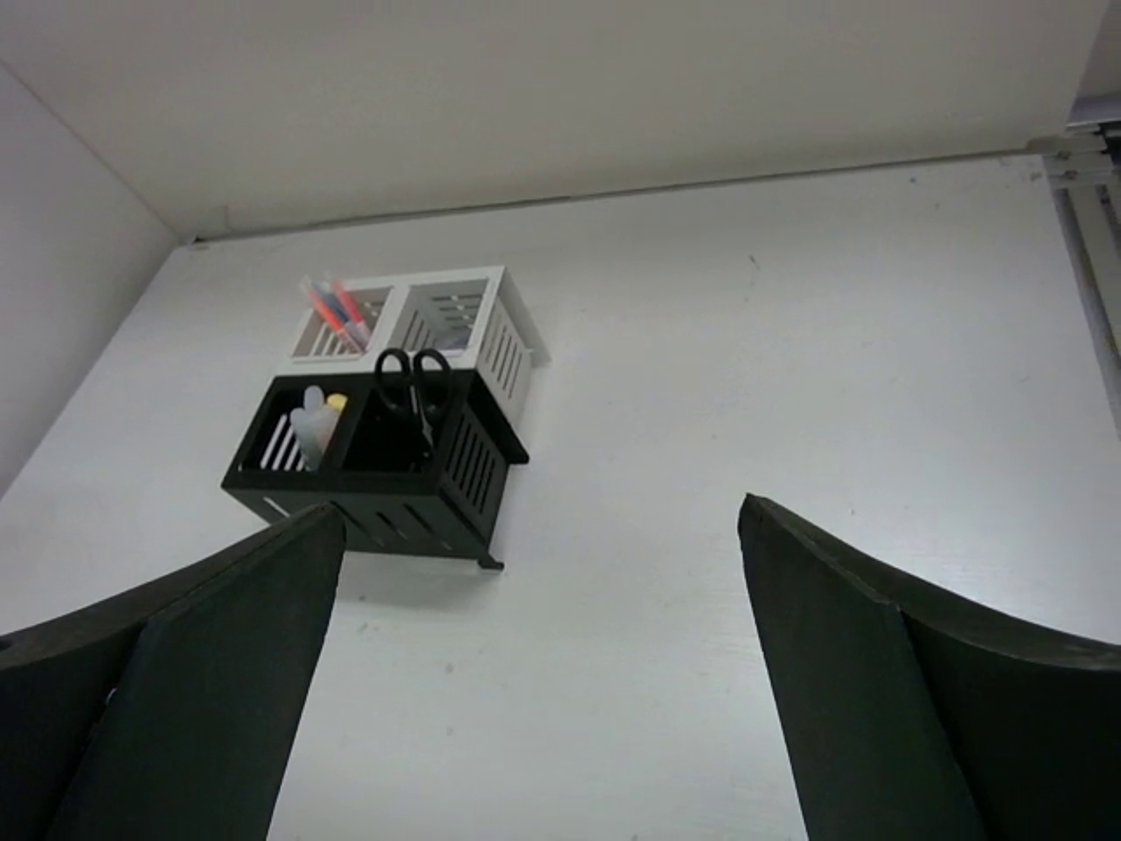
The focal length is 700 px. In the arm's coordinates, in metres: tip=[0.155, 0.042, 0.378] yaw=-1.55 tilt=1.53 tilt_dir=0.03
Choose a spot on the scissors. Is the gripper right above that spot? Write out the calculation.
Scissors: at (426, 389)
Spot straight below the gripper: (725, 798)
Offset right in the picture ~ -0.166 m
Offset up in the picture ~ 0.259 m
Picture right, in the arm's axes = (cos(yaw), sin(yaw)) = (cos(-1.55), sin(-1.55)) = (0.021, -1.000)
Picture up, in the arm's axes = (-sin(yaw), cos(yaw)) = (1.000, 0.021)
Move = offset right * picture right + offset up * picture up = -0.166 * (0.021, -1.000) + 0.259 * (1.000, 0.021) = (0.256, 0.171) m
New position = tip + move = (0.155, 0.042) + (0.256, 0.171) = (0.411, 0.213) m
Length of the move = sqrt(0.256**2 + 0.171**2) = 0.308 m
Lined up (within 0.02 m)? 0.308 >= 0.02, so no
